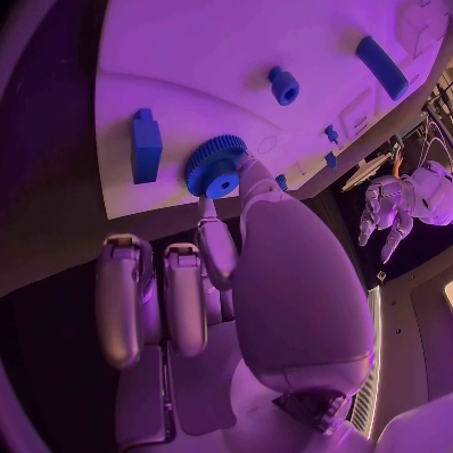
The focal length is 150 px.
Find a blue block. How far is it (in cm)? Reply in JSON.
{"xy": [147, 146], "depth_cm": 5.5}
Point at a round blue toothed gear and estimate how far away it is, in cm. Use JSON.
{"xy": [209, 171], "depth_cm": 11.4}
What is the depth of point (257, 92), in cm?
7.5
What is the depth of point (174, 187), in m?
0.130
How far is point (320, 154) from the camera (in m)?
0.240
